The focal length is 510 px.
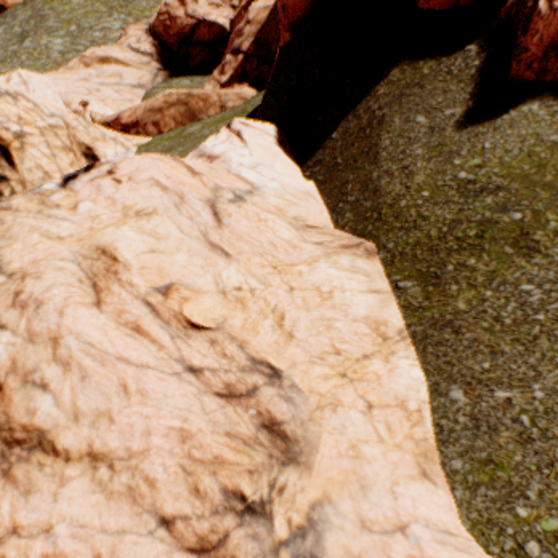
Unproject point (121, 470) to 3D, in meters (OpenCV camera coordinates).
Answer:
(-0.95, 1.15, 2.87)

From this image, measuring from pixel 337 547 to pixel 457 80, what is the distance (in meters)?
4.98

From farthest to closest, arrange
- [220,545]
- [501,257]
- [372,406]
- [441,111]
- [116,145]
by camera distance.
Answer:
[116,145]
[441,111]
[501,257]
[372,406]
[220,545]

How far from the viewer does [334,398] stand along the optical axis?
351cm

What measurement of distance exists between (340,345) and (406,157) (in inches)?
96.6

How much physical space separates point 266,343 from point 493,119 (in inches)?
129

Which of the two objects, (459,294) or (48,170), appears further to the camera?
(48,170)

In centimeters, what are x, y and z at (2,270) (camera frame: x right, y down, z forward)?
(-205, -6, 364)

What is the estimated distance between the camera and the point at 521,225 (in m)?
4.38

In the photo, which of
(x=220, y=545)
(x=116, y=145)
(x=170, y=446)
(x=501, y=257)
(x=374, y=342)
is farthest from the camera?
(x=116, y=145)

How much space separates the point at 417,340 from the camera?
13.2ft

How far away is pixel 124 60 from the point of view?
33299 millimetres

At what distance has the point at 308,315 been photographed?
411 centimetres

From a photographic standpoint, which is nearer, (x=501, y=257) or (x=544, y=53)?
(x=501, y=257)

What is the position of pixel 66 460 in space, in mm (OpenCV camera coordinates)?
(-1287, 1103, 2866)

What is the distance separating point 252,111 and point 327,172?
16955 mm

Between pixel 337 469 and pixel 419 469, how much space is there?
0.55 metres

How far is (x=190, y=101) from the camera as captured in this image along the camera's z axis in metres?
24.6

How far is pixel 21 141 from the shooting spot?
18.1 metres

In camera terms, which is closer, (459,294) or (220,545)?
(220,545)

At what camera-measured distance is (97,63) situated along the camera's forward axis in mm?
32849

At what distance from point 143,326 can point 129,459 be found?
3.04 ft

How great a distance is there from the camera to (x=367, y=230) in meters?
5.18
